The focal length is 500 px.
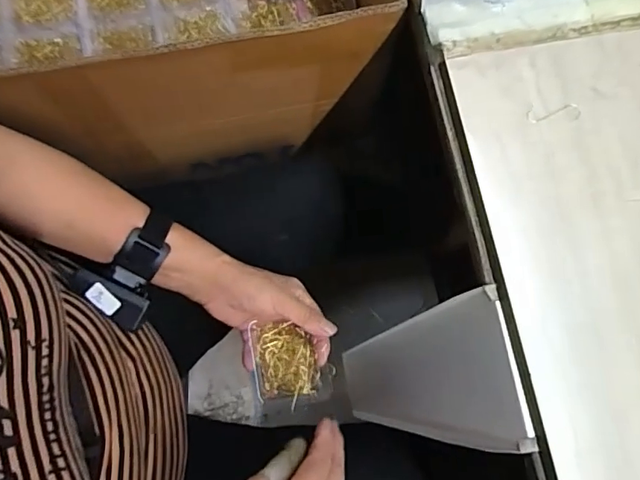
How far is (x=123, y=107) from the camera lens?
0.481 m

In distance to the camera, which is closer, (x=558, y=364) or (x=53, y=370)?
(x=53, y=370)

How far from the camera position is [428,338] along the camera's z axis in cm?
41.0

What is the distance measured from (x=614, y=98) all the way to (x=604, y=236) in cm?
11.4

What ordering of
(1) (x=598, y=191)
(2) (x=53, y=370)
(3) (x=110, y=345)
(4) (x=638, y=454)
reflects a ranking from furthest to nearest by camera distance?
(3) (x=110, y=345) → (1) (x=598, y=191) → (4) (x=638, y=454) → (2) (x=53, y=370)

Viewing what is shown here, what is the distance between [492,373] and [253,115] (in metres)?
0.365

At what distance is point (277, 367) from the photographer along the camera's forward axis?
0.471 metres

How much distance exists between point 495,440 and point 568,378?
69 mm

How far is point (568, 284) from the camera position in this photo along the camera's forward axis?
36.9 cm

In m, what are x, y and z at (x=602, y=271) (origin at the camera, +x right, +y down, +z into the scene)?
(0.209, 0.024, 0.368)

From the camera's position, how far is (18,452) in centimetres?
25.7

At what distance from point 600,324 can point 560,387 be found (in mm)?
55

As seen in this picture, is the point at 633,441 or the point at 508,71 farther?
the point at 508,71

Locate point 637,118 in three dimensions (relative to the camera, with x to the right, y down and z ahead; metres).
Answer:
(0.249, -0.095, 0.390)

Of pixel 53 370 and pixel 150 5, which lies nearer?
pixel 53 370

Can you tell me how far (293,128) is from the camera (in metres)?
0.618

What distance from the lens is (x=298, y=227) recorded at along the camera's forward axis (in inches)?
22.20

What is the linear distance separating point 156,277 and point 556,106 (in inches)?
14.26

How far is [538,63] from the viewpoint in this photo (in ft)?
1.300

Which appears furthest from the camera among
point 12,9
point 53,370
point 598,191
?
point 12,9

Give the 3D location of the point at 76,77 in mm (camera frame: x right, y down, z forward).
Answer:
(-204, -136, 416)

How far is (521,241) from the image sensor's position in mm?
378

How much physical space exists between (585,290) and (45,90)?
465mm
